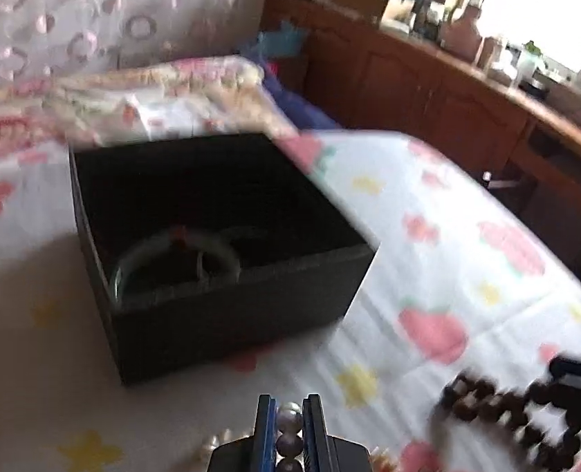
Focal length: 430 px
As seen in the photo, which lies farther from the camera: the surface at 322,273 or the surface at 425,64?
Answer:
the surface at 425,64
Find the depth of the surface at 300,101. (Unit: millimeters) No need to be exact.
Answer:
1232 mm
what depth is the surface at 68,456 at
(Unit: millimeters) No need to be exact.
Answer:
140 mm
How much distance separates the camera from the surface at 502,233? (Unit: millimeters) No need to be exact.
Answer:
371 mm
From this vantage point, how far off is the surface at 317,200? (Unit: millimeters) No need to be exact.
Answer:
234 mm
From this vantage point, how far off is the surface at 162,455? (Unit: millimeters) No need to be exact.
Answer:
153 mm
